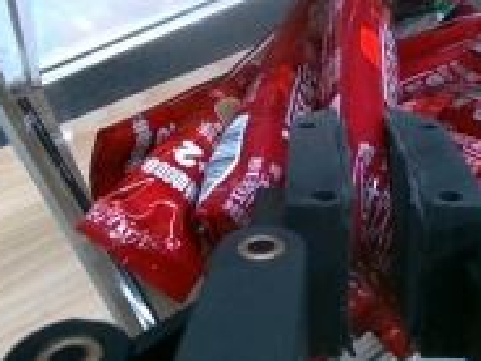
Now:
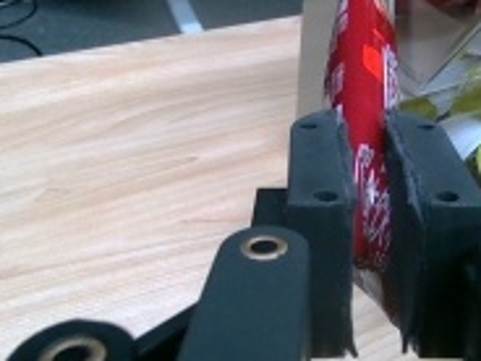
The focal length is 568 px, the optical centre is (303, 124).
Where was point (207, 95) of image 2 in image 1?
[27, 250]
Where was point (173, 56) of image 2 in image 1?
out of view
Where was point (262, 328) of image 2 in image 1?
on the gripper
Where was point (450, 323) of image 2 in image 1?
on the gripper
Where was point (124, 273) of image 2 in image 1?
out of view
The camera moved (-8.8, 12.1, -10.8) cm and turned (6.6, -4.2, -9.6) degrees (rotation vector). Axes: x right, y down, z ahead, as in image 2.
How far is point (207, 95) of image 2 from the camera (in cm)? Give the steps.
In image 1: (27, 250)
Lens distortion: small
With the camera's turn undone = (27, 250) rotated by (-6.6, 4.2, 9.6) degrees = (48, 270)
Shift in y = 270 − 95 = 175 px
Pixels from centre = 270 − 124 = 146 px
Depth = (focal length × move down − pixels from centre × move ahead) / shift = (568 × 12.1 − 146 × (-10.8)) / 175 = (6872.8 − (-1576.8)) / 175 = 8449.6 / 175 = 48.3 cm
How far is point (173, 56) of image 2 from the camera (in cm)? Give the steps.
In image 1: out of view, so can't triangulate
Estimated depth ≈ 52.3 cm
